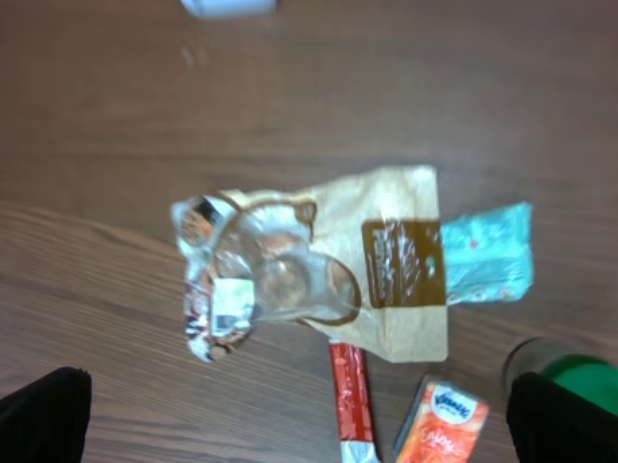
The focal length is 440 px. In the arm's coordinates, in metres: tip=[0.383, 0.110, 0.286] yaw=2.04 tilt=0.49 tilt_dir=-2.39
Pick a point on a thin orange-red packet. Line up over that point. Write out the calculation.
Thin orange-red packet: pixel (444, 421)
Spot straight below the gripper: (349, 290)
Error right in the image ≈ 0.075 m
Error up in the image ≈ -0.103 m
Image right, in the arm's axes = (cos(yaw), sin(yaw)) = (cos(2.04), sin(2.04)) = (-0.452, 0.892)
Image up, in the arm's axes = (-sin(yaw), cos(yaw)) = (-0.892, -0.452)
Move = error right × image right + error up × image up = 0.075 × (-0.452, 0.892) + (-0.103) × (-0.892, -0.452) = (0.058, 0.113) m
New position = tip + move = (0.383, 0.110) + (0.058, 0.113) = (0.441, 0.223) m
Distance to move = √(0.058² + 0.113²) = 0.127 m
Lined up before the move (within 0.02 m)? 0.127 ≥ 0.02, so no
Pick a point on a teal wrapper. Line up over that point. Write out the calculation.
Teal wrapper: pixel (486, 238)
Spot straight below the gripper: (349, 290)
Error right in the image ≈ 0.106 m
Error up in the image ≈ 0.041 m
Image right, in the arm's axes = (cos(yaw), sin(yaw)) = (cos(2.04), sin(2.04)) = (-0.452, 0.892)
Image up, in the arm's axes = (-sin(yaw), cos(yaw)) = (-0.892, -0.452)
Move = error right × image right + error up × image up = 0.106 × (-0.452, 0.892) + 0.041 × (-0.892, -0.452) = (-0.084, 0.076) m
New position = tip + move = (0.383, 0.110) + (-0.084, 0.076) = (0.299, 0.186) m
Distance to move = √((-0.084)² + 0.076²) = 0.113 m
Lined up before the move (within 0.02 m)? 0.113 ≥ 0.02, so no
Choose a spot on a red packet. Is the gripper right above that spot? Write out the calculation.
Red packet: pixel (349, 404)
Spot straight below the gripper: (349, 290)
Error right in the image ≈ -0.001 m
Error up in the image ≈ -0.098 m
Image right, in the arm's axes = (cos(yaw), sin(yaw)) = (cos(2.04), sin(2.04)) = (-0.452, 0.892)
Image up, in the arm's axes = (-sin(yaw), cos(yaw)) = (-0.892, -0.452)
Move = error right × image right + error up × image up = -0.001 × (-0.452, 0.892) + (-0.098) × (-0.892, -0.452) = (0.088, 0.043) m
New position = tip + move = (0.383, 0.110) + (0.088, 0.043) = (0.471, 0.153) m
Distance to move = √(0.088² + 0.043²) = 0.098 m
Lined up (within 0.02 m)? 0.098 ≥ 0.02, so no
